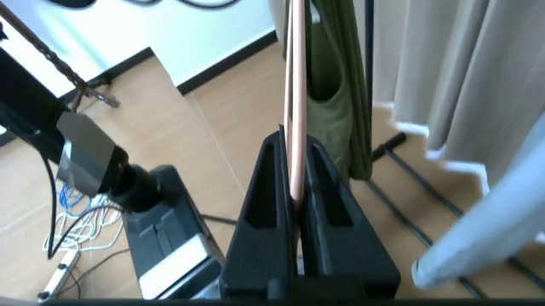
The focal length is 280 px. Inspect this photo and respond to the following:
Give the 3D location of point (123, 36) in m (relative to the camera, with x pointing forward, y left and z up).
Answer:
(2.335, 1.264, 0.996)

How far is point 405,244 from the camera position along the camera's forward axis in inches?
38.50

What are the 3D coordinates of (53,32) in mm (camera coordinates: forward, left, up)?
(2123, 1699, 943)

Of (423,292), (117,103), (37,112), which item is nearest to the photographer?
(37,112)

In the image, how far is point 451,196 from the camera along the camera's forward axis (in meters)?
1.01

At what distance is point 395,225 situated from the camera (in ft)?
3.35

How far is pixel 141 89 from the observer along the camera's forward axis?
2.19 metres

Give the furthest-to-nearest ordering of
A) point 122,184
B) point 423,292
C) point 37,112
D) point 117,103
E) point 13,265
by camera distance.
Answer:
point 117,103 > point 13,265 > point 423,292 > point 122,184 > point 37,112

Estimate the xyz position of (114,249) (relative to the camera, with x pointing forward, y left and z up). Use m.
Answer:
(1.319, 0.755, -0.465)

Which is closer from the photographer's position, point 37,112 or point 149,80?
point 37,112

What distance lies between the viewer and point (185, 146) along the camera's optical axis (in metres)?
1.66

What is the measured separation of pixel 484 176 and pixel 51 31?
2.91 metres

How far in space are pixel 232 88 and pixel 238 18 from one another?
491 millimetres

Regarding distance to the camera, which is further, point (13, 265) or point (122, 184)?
point (13, 265)

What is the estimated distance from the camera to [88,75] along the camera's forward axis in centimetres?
242.4

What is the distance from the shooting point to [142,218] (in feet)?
1.81

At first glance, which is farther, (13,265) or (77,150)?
(13,265)

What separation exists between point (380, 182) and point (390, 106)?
0.38 meters

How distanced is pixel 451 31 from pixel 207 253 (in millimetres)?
834

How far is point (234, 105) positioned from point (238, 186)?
0.56 meters

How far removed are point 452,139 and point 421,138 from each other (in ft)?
0.51

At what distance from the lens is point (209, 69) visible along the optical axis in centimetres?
192.8

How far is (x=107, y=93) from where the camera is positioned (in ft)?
7.78
